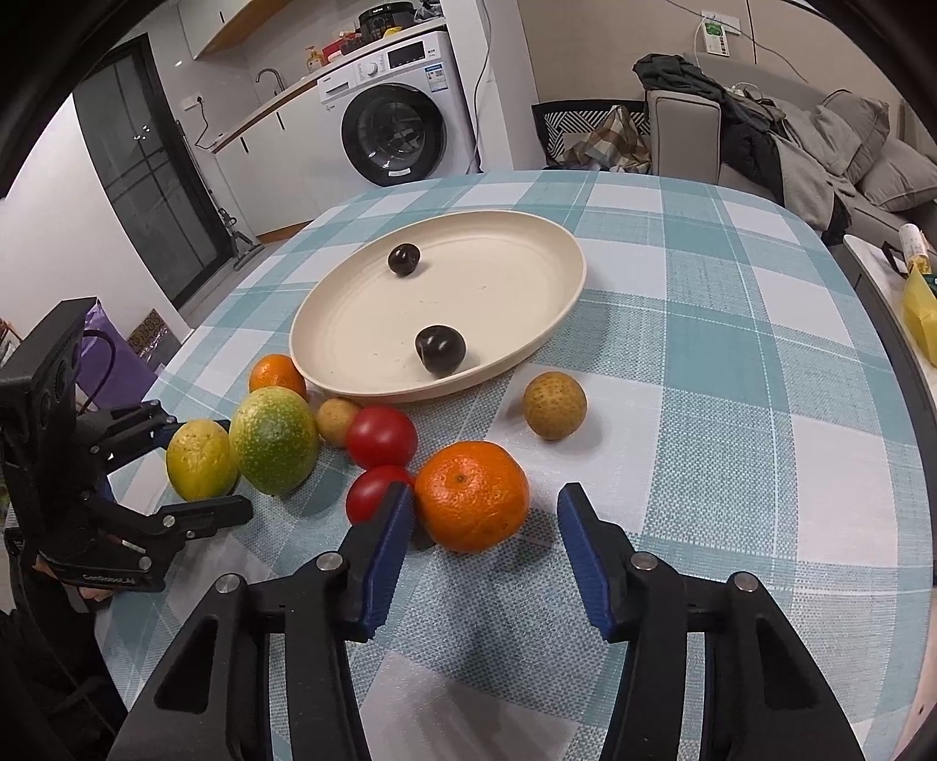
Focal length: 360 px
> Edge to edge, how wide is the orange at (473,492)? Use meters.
0.039 m
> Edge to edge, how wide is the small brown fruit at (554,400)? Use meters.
0.026 m
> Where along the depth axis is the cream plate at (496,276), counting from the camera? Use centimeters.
23.5 cm
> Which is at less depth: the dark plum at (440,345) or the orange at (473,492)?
The orange
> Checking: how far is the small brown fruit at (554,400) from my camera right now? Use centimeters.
13.8 cm
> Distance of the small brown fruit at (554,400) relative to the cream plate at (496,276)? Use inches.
5.2 in
